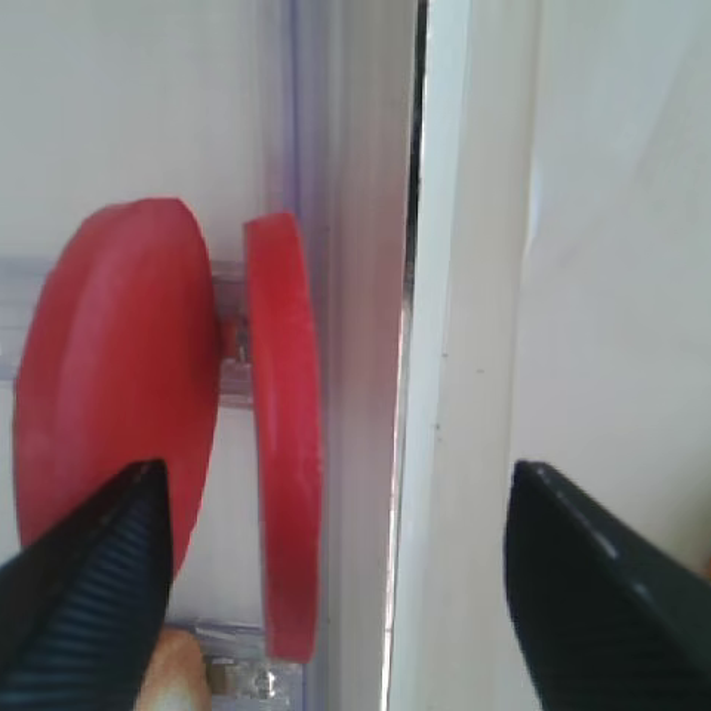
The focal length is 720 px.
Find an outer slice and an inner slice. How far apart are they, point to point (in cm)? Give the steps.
Outer slice: pixel (111, 388), depth ≈ 11.4 cm
Inner slice: pixel (283, 433), depth ≈ 10.1 cm
Offset in the image plane ≈ 2.8 cm
Depth offset = 11.4 - 10.1 = 1.3 cm
Distance = √(offset in the image plane² + depth offset²) = √(2.8² + 1.3²) = 3.1 cm
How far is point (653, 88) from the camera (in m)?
0.15
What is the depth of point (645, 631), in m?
0.07
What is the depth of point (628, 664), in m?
0.07
